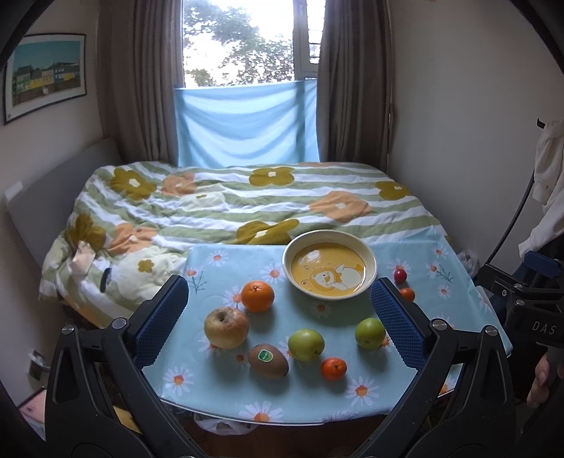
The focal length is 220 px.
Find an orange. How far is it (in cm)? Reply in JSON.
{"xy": [257, 295], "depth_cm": 35.4}
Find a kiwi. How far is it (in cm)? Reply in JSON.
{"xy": [267, 360], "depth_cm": 26.1}
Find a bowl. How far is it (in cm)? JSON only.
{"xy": [328, 274], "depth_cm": 43.6}
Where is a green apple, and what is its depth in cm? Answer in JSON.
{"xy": [306, 344], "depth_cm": 27.3}
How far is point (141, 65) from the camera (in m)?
1.003
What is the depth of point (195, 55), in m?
1.220
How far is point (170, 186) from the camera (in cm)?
121.5
